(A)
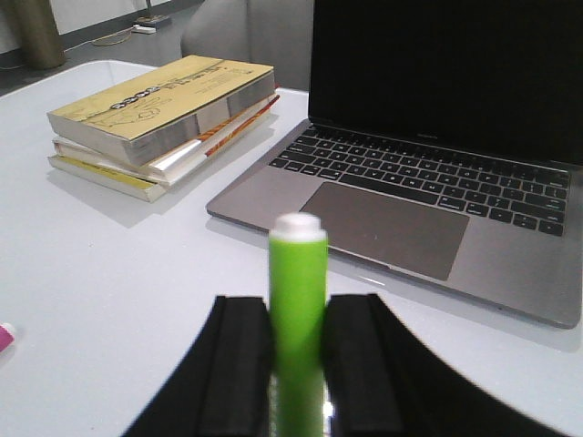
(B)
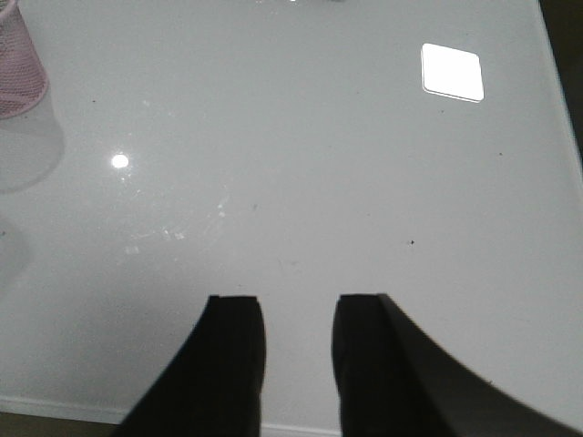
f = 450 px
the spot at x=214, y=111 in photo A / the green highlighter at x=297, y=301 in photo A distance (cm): 40.0
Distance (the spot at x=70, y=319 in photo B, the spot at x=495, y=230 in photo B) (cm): 38.3
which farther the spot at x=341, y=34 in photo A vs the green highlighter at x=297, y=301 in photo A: spot at x=341, y=34 in photo A
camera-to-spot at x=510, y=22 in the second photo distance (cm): 59.7
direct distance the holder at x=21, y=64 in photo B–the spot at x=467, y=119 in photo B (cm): 43.9
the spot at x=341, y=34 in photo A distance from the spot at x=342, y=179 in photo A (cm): 17.0
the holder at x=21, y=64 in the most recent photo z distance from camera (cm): 37.2
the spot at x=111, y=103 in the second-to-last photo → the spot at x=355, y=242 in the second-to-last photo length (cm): 30.5
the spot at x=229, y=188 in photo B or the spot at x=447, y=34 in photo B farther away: spot at x=447, y=34 in photo B
